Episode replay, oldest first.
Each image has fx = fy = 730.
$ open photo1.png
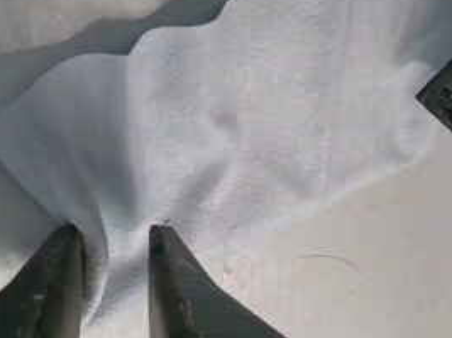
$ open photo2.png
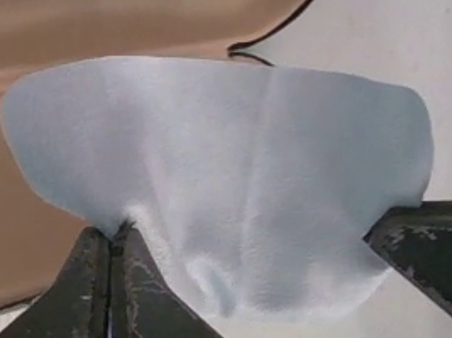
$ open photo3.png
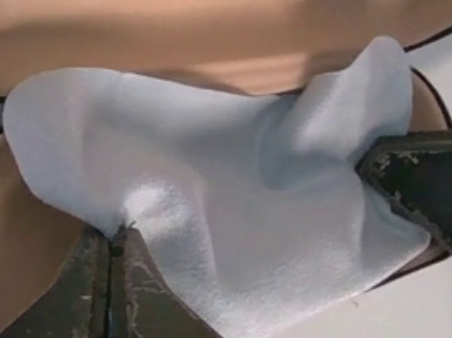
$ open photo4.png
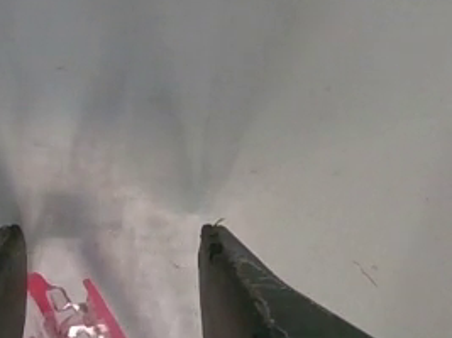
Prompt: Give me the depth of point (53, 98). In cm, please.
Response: 13.3 centimetres

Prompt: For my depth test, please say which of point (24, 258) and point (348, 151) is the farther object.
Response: Point (348, 151)

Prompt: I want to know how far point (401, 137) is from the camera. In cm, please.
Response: 16.4 centimetres

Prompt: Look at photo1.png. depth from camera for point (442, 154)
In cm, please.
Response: 23.5 centimetres

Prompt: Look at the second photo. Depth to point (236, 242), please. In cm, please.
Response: 17.9 centimetres

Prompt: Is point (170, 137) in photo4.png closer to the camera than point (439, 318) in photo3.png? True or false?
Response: True

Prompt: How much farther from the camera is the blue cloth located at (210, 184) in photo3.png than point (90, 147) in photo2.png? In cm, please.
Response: 3.2 centimetres

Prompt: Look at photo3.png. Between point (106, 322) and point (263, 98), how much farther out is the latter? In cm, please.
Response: 9.5 centimetres

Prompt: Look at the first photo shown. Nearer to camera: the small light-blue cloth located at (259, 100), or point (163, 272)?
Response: Point (163, 272)

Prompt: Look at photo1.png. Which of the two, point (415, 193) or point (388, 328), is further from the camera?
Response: Point (388, 328)

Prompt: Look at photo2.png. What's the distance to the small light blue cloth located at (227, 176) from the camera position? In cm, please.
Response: 17.6 centimetres

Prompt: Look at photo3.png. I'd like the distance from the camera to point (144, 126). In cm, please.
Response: 15.8 centimetres

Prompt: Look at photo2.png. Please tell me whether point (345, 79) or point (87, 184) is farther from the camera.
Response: Point (345, 79)

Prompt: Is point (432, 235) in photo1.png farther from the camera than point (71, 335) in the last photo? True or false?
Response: True

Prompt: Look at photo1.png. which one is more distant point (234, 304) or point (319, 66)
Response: Point (319, 66)

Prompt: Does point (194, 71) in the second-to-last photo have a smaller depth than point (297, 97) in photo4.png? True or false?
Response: False

